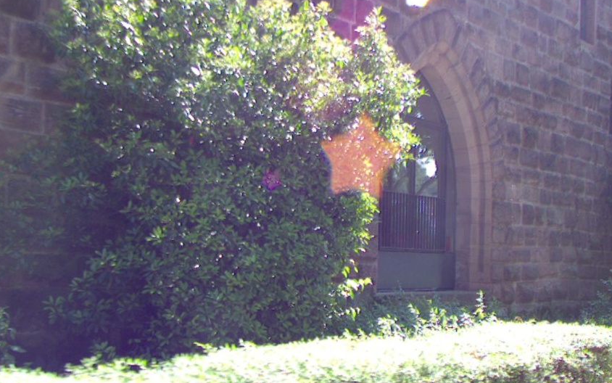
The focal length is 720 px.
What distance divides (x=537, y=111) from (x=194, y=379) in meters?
11.7

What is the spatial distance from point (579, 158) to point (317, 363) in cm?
1262

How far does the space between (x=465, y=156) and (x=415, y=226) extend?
6.60 ft

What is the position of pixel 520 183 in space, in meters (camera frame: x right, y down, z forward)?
(4.53, -0.13, 16.22)

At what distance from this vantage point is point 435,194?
16.2m

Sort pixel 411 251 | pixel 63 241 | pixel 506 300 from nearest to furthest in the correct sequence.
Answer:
pixel 63 241
pixel 506 300
pixel 411 251

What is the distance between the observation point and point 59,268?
788cm

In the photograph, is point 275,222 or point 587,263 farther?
point 587,263

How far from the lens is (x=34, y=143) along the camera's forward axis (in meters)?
7.79

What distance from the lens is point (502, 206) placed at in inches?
610

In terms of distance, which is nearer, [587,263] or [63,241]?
[63,241]

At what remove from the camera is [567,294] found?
17735 millimetres

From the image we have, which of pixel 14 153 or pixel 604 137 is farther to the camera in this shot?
pixel 604 137

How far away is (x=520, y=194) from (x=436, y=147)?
2.08m

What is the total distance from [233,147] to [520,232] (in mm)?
10360

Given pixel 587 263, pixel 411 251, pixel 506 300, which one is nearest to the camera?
pixel 506 300

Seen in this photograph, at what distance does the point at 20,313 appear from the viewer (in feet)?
24.5

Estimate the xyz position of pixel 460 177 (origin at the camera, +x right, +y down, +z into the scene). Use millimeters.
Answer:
(3120, -248, 15477)

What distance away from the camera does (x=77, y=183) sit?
807cm

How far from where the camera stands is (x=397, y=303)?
1141 centimetres

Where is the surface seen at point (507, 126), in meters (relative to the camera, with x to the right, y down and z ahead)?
(4.12, -1.25, 15.81)

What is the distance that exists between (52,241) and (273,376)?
3148mm

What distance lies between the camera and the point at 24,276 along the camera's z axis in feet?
24.8
